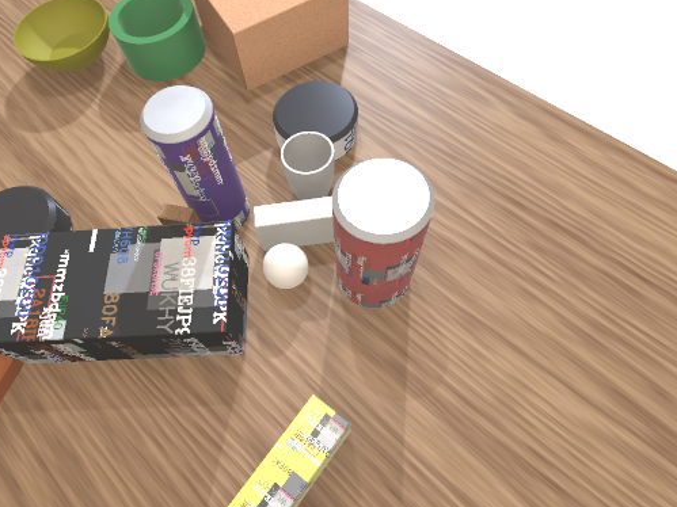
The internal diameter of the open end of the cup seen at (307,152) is 4.3 cm.
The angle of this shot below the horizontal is 62°.
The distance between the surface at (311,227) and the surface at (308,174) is 4.5 cm.
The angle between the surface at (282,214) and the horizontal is 1°.
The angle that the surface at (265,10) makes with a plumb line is 89°.
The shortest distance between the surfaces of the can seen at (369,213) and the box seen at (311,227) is 1.4 cm.
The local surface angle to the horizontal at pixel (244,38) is 89°.
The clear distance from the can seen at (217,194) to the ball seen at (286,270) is 4.9 cm.
